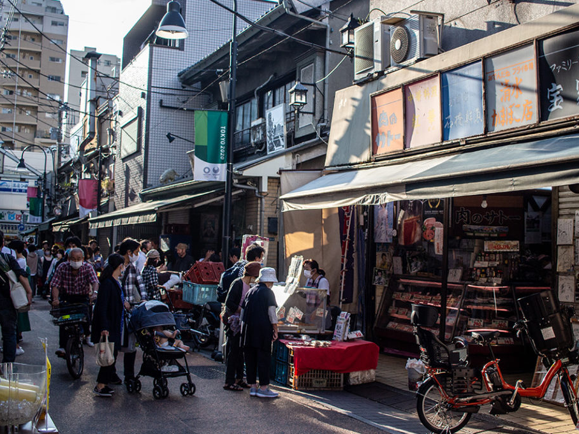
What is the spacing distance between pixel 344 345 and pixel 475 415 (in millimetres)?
2076

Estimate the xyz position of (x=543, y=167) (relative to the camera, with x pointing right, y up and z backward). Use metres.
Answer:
(2.81, 0.55, -6.55)

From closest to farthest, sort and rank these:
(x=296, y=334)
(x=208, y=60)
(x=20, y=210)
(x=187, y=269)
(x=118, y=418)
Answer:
(x=118, y=418), (x=296, y=334), (x=187, y=269), (x=208, y=60), (x=20, y=210)

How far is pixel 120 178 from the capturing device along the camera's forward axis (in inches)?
1185

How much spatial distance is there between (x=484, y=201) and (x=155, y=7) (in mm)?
24821

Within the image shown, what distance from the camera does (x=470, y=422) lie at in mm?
7137

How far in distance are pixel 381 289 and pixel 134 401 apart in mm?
5936

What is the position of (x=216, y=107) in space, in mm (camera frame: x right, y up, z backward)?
(-2828, 4248, -22953)

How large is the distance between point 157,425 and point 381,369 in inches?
187

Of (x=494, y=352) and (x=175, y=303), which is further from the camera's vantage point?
(x=175, y=303)

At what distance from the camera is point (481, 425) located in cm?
699

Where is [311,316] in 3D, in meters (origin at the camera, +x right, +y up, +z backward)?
(0.36, -1.62, -9.66)

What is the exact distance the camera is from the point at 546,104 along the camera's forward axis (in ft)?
26.3

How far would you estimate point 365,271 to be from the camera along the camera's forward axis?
39.9 ft

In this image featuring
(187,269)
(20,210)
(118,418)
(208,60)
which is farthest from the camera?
(20,210)

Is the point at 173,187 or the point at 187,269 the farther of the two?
the point at 173,187

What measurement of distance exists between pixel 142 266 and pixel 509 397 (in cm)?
801

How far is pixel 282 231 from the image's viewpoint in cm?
1346

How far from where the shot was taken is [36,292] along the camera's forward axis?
23.0 metres

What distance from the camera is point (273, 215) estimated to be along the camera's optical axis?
52.9ft

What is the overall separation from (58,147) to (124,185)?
887 inches

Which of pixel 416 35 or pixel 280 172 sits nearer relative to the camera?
pixel 416 35

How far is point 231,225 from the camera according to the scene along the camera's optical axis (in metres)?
17.9
